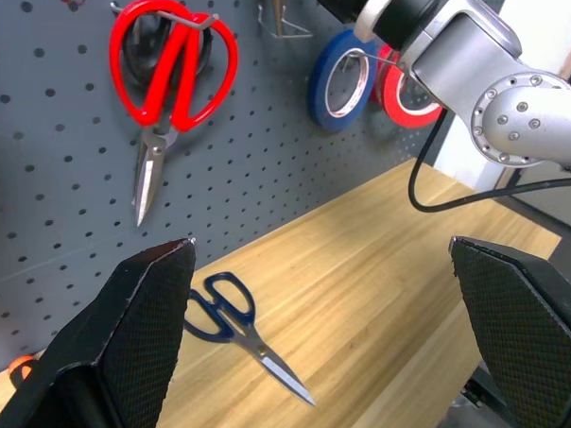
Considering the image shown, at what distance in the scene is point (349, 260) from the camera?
47.8cm

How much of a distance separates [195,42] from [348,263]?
0.32 m

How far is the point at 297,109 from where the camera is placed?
1.318ft

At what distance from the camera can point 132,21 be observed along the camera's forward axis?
224 millimetres

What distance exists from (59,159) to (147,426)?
0.795 feet

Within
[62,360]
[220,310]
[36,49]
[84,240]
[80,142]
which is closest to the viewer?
[62,360]

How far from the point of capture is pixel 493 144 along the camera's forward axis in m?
0.24

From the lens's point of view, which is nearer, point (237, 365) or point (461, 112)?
point (461, 112)

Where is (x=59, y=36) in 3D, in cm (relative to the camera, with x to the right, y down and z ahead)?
(-13.4, -10.6, 22.0)

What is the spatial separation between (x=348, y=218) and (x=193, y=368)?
30.0 cm

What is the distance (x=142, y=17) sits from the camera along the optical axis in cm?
22.9

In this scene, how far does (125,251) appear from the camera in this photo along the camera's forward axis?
1.138 feet

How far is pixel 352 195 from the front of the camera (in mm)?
592

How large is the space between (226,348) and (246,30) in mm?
291

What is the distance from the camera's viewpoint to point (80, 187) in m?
0.28

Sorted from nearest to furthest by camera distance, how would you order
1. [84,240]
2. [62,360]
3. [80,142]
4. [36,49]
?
[62,360] → [36,49] → [80,142] → [84,240]

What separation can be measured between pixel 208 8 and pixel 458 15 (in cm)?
17.0

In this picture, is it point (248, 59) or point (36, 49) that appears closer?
point (36, 49)

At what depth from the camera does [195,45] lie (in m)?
0.24

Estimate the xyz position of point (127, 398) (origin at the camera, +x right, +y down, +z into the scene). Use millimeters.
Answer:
(-27, 32, 64)

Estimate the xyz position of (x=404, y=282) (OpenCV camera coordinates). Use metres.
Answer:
(0.148, 0.085, 0.460)

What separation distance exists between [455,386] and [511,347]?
34.4 cm

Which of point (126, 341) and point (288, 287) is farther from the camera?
point (288, 287)
